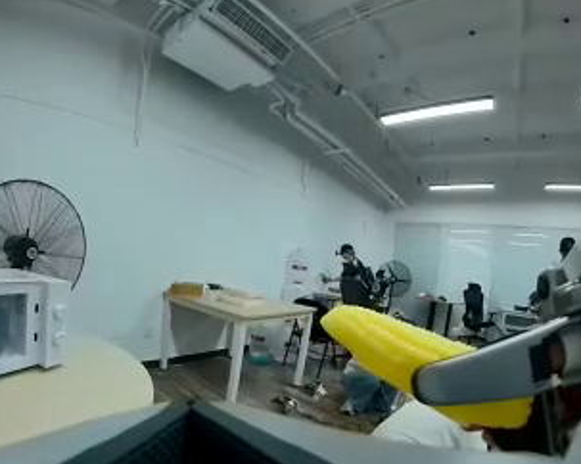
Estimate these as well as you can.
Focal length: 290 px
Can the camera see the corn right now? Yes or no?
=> Yes.
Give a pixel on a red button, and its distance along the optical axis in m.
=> Red button not found.
